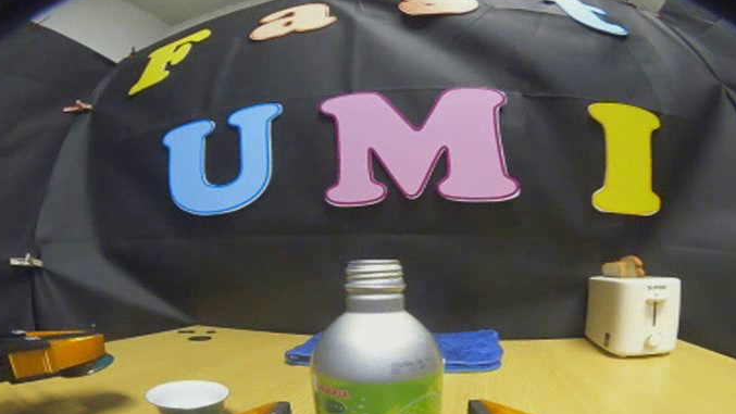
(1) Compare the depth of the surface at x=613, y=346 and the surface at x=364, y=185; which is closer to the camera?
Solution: surface at x=613, y=346
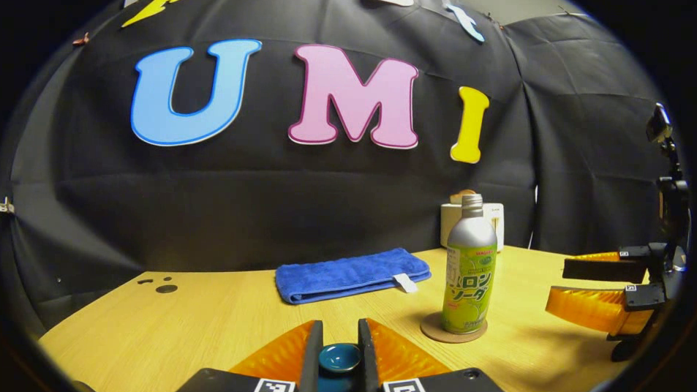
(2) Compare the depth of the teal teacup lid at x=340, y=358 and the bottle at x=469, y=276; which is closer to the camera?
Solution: teal teacup lid
